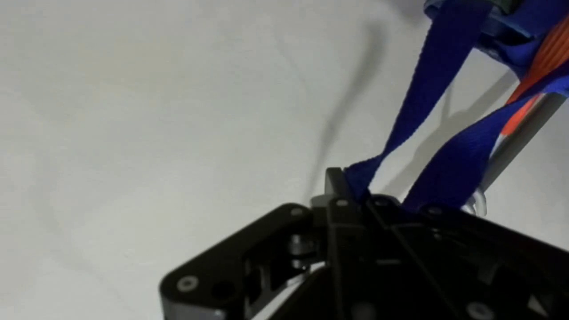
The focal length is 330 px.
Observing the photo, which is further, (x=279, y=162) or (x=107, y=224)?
(x=279, y=162)

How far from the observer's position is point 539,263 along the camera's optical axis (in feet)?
0.307

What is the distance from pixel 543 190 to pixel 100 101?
0.889 metres

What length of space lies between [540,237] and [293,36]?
69.6cm

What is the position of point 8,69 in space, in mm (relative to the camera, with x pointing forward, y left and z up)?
(366, 312, 103)

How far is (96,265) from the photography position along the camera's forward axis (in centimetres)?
38.6

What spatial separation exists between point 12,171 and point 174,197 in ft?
0.570

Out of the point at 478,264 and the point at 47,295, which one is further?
the point at 47,295

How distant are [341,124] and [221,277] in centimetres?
47.1

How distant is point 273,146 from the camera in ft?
1.598

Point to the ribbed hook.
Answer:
[550,55]

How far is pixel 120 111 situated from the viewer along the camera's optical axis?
408mm

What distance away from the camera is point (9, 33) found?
36.9cm

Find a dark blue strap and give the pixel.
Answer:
[426,84]

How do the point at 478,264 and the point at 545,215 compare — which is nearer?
the point at 478,264

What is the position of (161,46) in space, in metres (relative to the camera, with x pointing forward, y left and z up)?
(0.435, 0.167, 0.153)

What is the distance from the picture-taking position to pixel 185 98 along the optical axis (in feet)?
1.447

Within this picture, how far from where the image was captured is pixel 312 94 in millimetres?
521

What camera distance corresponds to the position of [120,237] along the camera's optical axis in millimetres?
398
